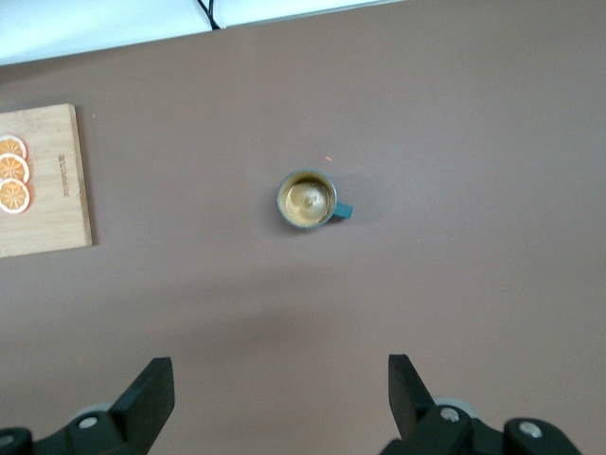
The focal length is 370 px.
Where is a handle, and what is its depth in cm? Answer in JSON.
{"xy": [344, 210], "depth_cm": 57.4}
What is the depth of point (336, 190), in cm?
59.3
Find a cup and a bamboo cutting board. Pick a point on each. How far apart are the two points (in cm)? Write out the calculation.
Cup: at (308, 203), depth ~ 59.1 cm
Bamboo cutting board: at (55, 223), depth ~ 60.0 cm
Offset across the image ~ 41.9 cm
Depth offset = 60.0 - 59.1 = 0.9 cm
Total distance = sqrt(offset across the image**2 + depth offset**2) = sqrt(41.9**2 + 0.9**2) = 41.9 cm
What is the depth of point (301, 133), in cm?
59.4
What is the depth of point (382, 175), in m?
0.59
